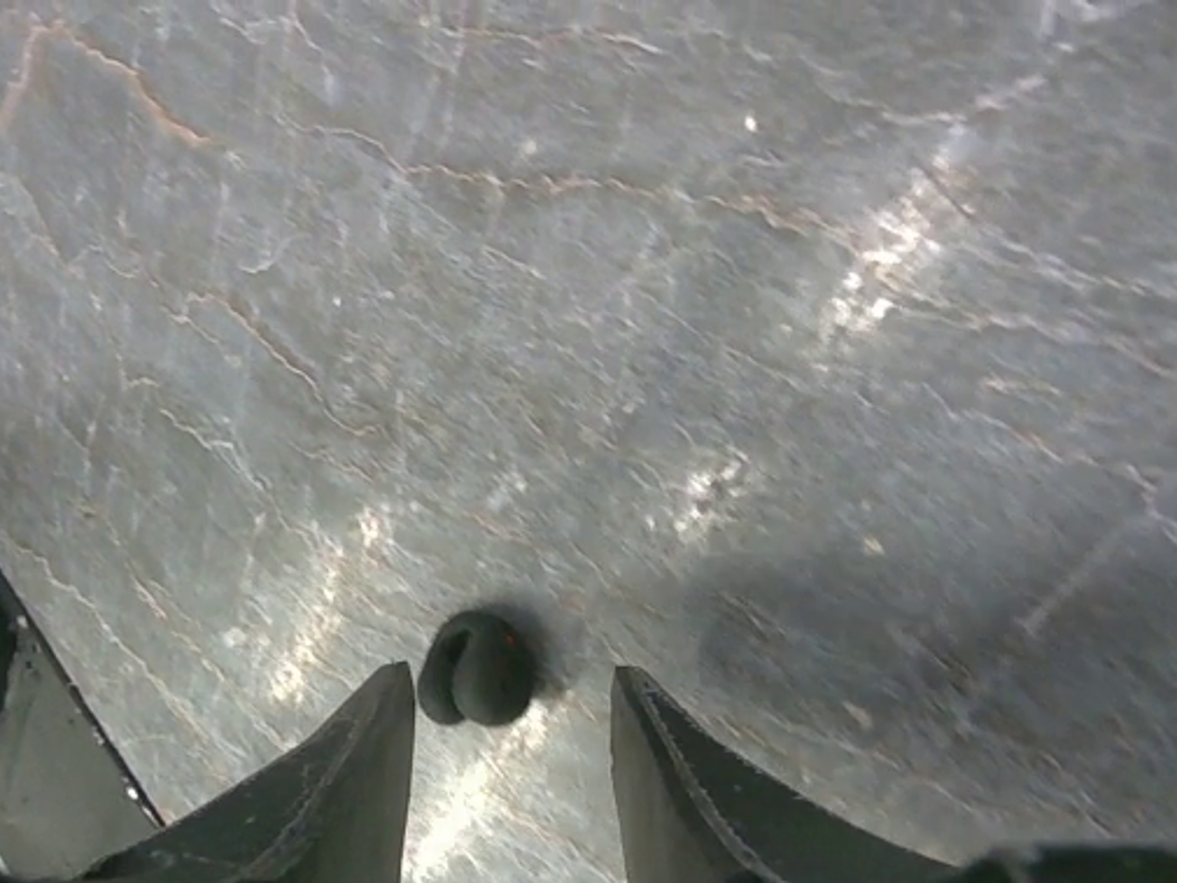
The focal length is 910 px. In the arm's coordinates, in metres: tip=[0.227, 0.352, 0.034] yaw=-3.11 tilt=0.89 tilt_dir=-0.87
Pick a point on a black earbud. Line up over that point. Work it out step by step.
Black earbud: at (478, 669)
Going straight down, the gripper lands at: (589, 653)
Offset right in the picture ~ -0.017 m
Offset up in the picture ~ -0.003 m
Picture right, in the arm's axes = (cos(yaw), sin(yaw)) = (cos(-3.11), sin(-3.11)) = (-1.000, -0.032)
Picture up, in the arm's axes = (-sin(yaw), cos(yaw)) = (0.032, -1.000)
Move = offset right * picture right + offset up * picture up = -0.017 * (-1.000, -0.032) + (-0.003) * (0.032, -1.000) = (0.017, 0.004) m
Target = tip + move = (0.227, 0.352) + (0.017, 0.004) = (0.244, 0.356) m
Distance to move = sqrt(0.017**2 + 0.004**2) = 0.017 m
Already lined up (within 0.02 m)? 0.017 < 0.02, so yes
